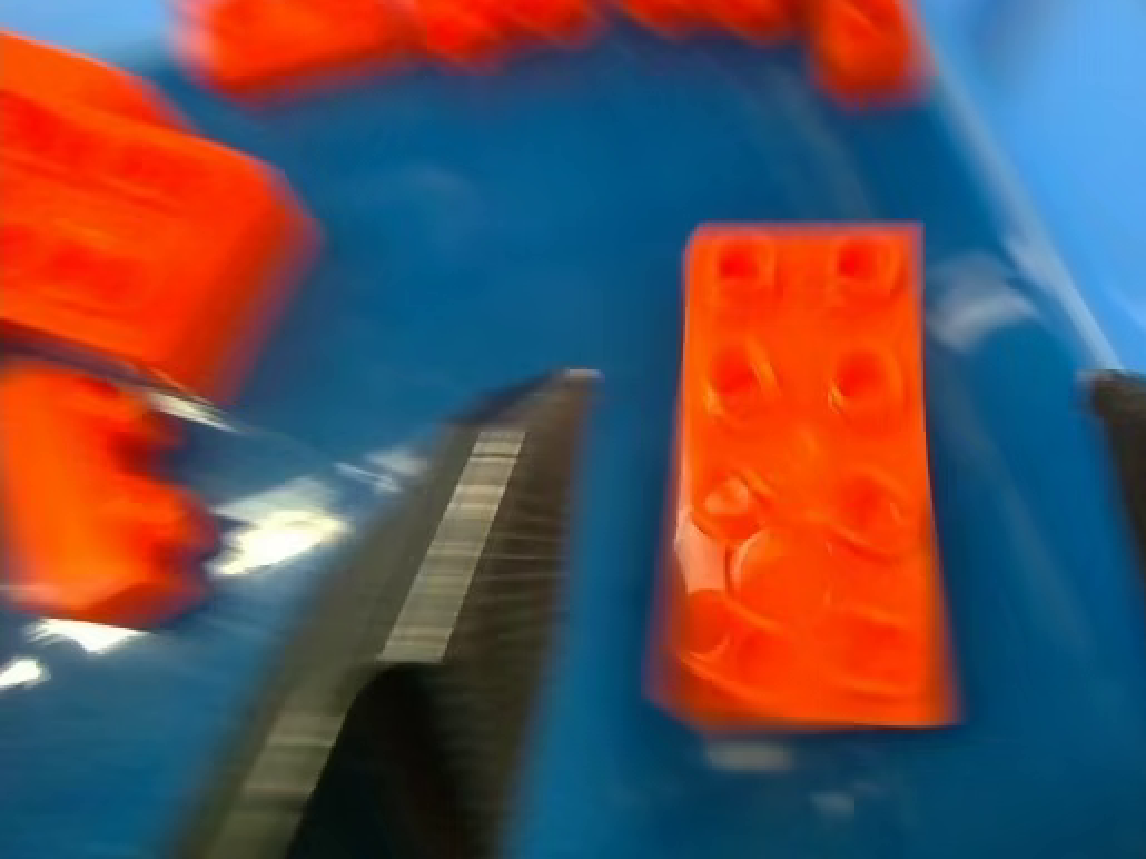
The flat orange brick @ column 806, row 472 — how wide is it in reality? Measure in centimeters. 3.1 centimeters.
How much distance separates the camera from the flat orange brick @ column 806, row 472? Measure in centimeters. 10.8 centimeters.
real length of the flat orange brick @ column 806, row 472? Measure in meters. 0.064 meters.
